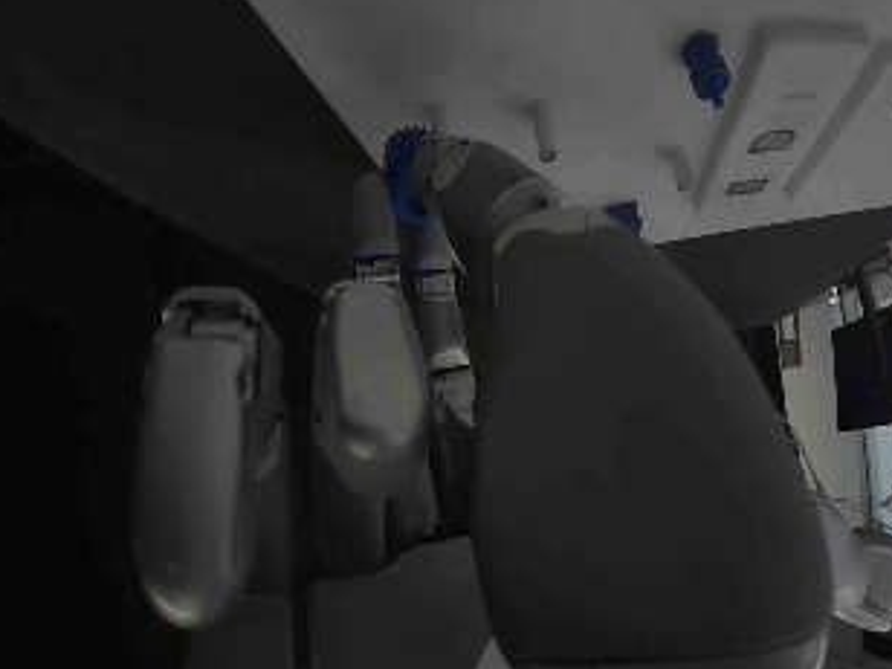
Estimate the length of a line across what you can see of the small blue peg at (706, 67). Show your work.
Physical span ≈ 2.4 cm
Endpoints: (692, 33), (723, 108)
Apparent span = √((723 − 692)² + (108 − 33)²) = 81 px
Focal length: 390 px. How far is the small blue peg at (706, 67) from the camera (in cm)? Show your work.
Depth = focal length × physical span / apparent span = 390 × 2.4 / 81 = 11.6 cm
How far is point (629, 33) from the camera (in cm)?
11.5
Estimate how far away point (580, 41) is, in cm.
11.8
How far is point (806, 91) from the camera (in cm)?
12.4
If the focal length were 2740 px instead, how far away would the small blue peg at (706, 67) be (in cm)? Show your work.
Depth = focal length × physical span / apparent span = 2740 × 2.4 / 81 = 81.2 cm
